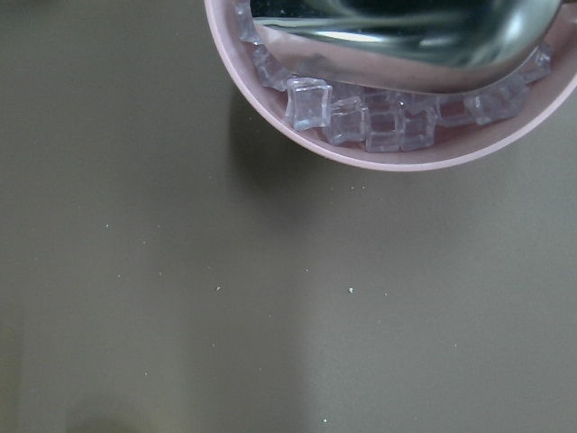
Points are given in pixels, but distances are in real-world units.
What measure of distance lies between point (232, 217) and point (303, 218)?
0.053 meters

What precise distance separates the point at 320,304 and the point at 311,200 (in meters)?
0.077

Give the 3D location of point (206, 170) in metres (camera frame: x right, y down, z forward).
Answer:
(-0.063, -0.033, 0.312)

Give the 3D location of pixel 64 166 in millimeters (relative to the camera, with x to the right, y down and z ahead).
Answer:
(-174, -38, 321)

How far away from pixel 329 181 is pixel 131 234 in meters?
0.156

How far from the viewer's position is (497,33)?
197mm

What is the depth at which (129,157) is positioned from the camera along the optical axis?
316 millimetres

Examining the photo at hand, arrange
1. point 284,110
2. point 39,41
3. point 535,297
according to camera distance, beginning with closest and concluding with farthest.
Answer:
point 284,110
point 535,297
point 39,41

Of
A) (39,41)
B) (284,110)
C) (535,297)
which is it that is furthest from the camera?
(39,41)

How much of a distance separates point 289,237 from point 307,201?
0.098 ft

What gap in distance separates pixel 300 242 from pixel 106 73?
195 millimetres

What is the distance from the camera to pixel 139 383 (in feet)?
1.055

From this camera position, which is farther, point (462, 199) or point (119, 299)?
point (119, 299)

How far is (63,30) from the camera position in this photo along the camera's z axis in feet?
1.042

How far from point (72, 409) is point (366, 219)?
27.2cm

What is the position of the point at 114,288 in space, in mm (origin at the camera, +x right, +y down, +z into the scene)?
(-135, 56, 321)

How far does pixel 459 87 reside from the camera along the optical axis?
0.703 feet

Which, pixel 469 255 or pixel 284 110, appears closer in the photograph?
pixel 284 110

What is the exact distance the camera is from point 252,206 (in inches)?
12.19

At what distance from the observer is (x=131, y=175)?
1.039 ft

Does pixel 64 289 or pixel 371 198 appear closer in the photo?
pixel 371 198

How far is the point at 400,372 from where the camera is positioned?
304 mm

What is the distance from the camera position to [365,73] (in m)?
0.222
